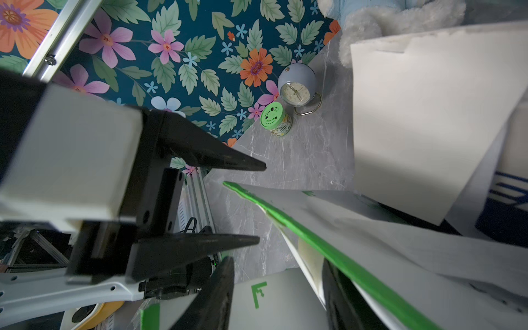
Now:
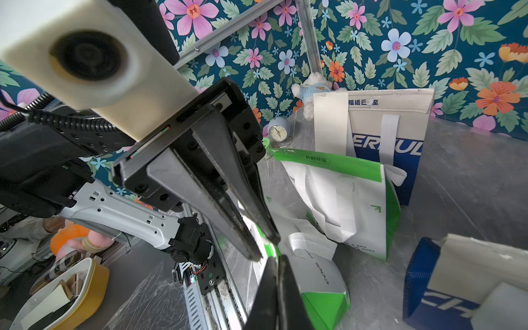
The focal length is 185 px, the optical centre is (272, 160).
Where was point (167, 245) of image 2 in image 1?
[140, 293]
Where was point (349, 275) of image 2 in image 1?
out of view
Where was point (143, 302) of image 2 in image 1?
hidden
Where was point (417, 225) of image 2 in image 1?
out of view
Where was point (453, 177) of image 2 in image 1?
out of view
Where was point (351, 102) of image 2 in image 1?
out of view
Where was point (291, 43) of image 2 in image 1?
out of view
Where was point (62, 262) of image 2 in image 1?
hidden
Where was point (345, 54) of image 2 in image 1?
out of view
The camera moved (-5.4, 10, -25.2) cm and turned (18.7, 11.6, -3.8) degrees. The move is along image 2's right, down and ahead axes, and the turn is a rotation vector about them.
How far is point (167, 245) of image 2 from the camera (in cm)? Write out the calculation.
Same point in image 1: (140, 293)
Lens distortion: small, but non-square pixels can throw off triangulation
Depth by eye ≈ 43.5 cm
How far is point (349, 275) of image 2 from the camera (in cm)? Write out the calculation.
Same point in image 1: out of view, so can't triangulate
Depth by eye ≈ 39.5 cm
